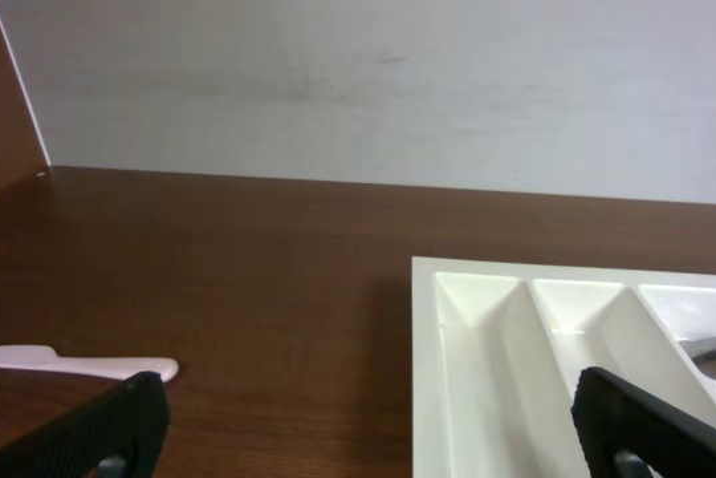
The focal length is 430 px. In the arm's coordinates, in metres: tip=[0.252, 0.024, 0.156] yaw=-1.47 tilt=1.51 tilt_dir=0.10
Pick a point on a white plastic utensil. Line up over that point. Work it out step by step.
White plastic utensil: at (23, 357)
Where the gripper would land: below the image
Offset right in the image ≈ -0.260 m
Offset up in the image ≈ 0.166 m
Image right, in the arm's axes = (cos(yaw), sin(yaw)) = (cos(-1.47), sin(-1.47)) = (0.101, -0.995)
Image up, in the arm's axes = (-sin(yaw), cos(yaw)) = (0.995, 0.101)
Move = offset right × image right + offset up × image up = -0.260 × (0.101, -0.995) + 0.166 × (0.995, 0.101) = (0.139, 0.275) m
New position = tip + move = (0.252, 0.024) + (0.139, 0.275) = (0.391, 0.299) m
Length of the move = √(0.139² + 0.275²) = 0.308 m
Lined up already (within 0.02 m)? 0.308 ≥ 0.02, so no
